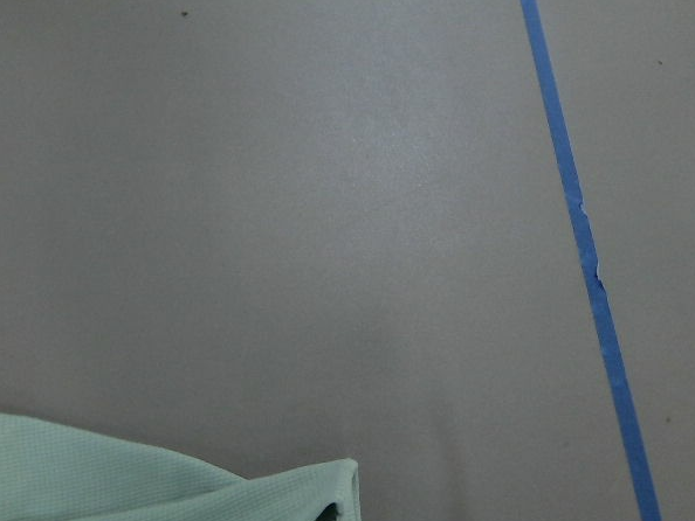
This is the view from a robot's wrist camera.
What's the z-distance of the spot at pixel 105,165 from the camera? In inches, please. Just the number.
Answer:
11.8
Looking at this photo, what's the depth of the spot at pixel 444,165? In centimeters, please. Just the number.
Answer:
30.9
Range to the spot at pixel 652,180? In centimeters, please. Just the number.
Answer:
31.1
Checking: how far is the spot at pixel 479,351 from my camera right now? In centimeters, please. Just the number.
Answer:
28.0
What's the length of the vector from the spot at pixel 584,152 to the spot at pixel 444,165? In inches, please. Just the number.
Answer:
3.3
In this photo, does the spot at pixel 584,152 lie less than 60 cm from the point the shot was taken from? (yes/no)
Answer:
yes
